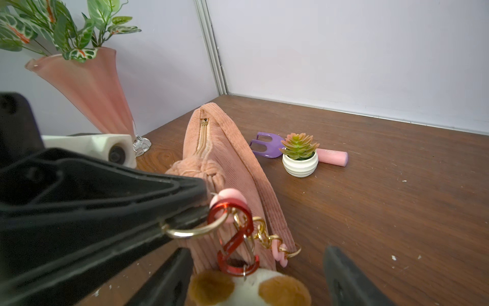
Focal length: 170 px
The left/right gap between the gripper fingers and the white ribbed pot @ 300,161 measures 8.2 cm right.
With respect to the gripper tips, the lateral displacement of the pink cylinder @ 331,156 is 15.0 cm right.
In the gripper's forward direction, the gap from the tips to the white ribbed pot @ 300,161 measures 20.2 cm.
For the fingertips to be even with the pink cylinder @ 331,156, the arm must advance 22.9 cm.
